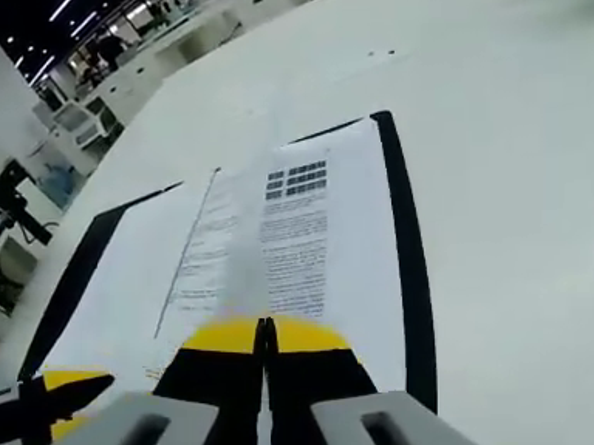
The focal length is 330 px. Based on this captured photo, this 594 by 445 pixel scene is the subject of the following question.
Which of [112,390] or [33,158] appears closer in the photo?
[112,390]

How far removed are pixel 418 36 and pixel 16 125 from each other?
4.906 meters

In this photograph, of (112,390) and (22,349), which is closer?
(112,390)

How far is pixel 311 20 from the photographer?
25.21 inches

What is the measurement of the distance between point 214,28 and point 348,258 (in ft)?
12.467

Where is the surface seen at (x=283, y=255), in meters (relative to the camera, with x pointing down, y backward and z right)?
(0.024, -0.230, -0.009)

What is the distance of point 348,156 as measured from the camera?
0.269 meters

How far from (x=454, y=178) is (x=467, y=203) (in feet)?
0.084

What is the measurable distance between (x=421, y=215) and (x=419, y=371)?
0.341 feet

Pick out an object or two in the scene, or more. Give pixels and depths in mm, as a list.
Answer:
- printed page (293,232): 242 mm

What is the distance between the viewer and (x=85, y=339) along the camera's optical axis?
0.911 feet

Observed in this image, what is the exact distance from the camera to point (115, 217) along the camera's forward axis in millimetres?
442

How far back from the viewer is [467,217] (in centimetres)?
19.1

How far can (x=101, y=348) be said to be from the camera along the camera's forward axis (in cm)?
25.7

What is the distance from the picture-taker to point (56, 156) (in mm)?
3419

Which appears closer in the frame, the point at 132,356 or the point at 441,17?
the point at 132,356

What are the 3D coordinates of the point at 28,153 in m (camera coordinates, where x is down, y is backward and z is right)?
(-0.820, -3.264, -3.624)

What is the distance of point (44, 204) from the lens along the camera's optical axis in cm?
164.6
